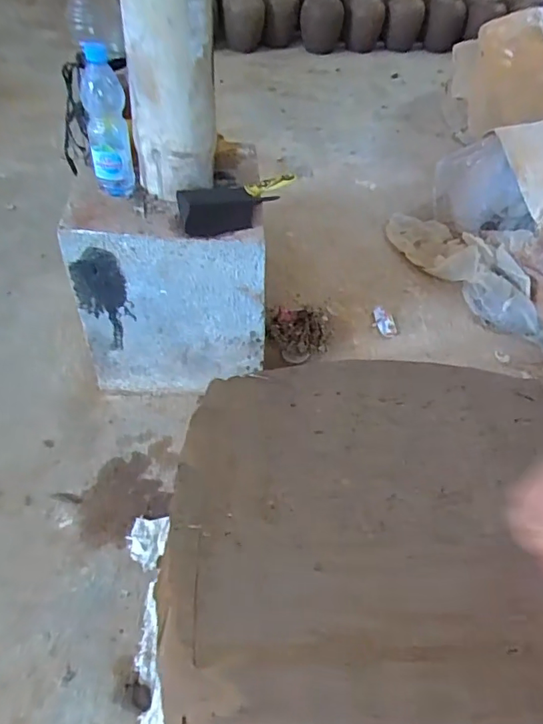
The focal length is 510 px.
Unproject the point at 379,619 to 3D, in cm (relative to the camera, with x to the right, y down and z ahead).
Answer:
(8.7, 20.7, 40.8)

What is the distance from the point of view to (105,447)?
1050mm

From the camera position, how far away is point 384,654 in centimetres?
39.1

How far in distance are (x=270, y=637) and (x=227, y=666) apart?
0.126 feet

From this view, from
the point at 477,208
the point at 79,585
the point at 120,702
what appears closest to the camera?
the point at 120,702

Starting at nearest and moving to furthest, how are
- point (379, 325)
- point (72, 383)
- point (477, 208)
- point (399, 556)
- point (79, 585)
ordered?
point (399, 556), point (79, 585), point (72, 383), point (379, 325), point (477, 208)

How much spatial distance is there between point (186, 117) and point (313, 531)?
2.255ft

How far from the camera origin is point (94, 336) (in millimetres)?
1019

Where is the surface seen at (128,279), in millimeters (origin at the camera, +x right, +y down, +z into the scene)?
(-257, -149, 913)

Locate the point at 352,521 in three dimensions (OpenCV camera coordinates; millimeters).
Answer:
(74, 145, 462)

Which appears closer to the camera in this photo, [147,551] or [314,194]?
[147,551]

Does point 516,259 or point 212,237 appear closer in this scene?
point 212,237

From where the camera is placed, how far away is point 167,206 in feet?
3.018

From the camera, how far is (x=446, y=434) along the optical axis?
527mm

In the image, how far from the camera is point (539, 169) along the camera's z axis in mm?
1428

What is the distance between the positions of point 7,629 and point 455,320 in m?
1.194

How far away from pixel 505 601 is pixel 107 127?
866mm

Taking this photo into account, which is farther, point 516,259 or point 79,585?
point 516,259

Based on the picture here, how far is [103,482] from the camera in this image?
999mm

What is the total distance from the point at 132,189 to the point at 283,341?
19.78 inches

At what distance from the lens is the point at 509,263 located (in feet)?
4.579

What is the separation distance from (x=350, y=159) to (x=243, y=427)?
66.10 inches

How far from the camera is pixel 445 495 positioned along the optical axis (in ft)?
1.560
